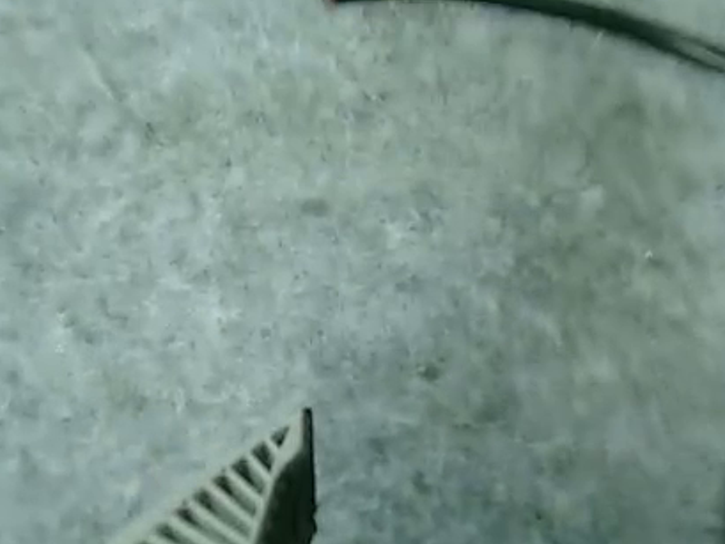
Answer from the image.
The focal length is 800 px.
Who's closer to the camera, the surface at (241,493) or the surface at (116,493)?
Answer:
surface at (241,493)
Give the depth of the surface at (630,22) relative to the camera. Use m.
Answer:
0.178
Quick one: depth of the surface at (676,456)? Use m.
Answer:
0.152
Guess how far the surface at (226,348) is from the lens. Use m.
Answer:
0.157
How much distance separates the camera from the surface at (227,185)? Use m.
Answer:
0.167
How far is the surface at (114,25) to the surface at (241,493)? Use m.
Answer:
0.116
